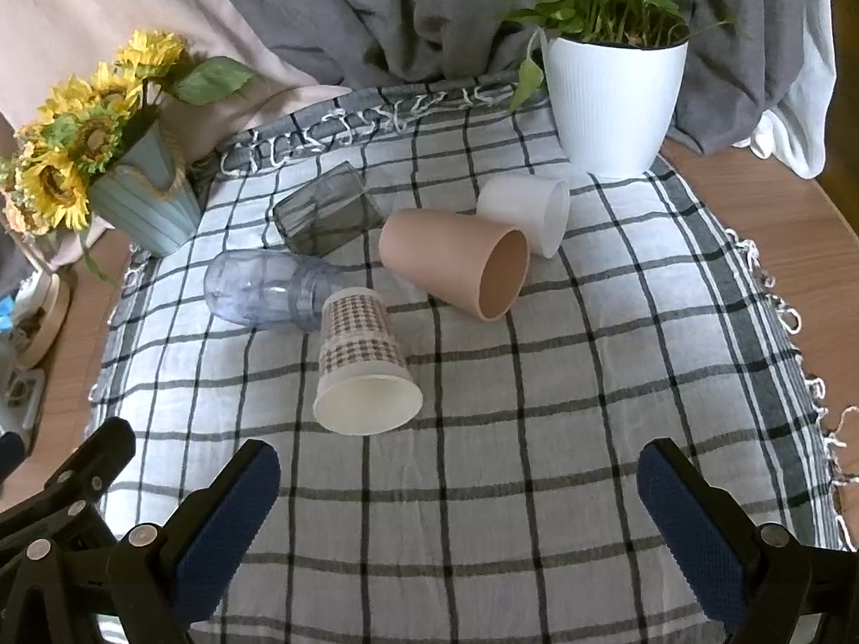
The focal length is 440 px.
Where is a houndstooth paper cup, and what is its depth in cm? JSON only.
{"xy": [366, 388], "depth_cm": 26.8}
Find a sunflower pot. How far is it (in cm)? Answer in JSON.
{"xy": [147, 197], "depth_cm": 40.5}
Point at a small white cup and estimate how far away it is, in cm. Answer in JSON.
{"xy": [531, 203], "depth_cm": 32.8}
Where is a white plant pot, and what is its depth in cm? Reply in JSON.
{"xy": [613, 98], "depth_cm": 33.0}
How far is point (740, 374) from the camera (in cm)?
28.2
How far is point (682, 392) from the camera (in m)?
0.286
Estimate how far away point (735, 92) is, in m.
0.355
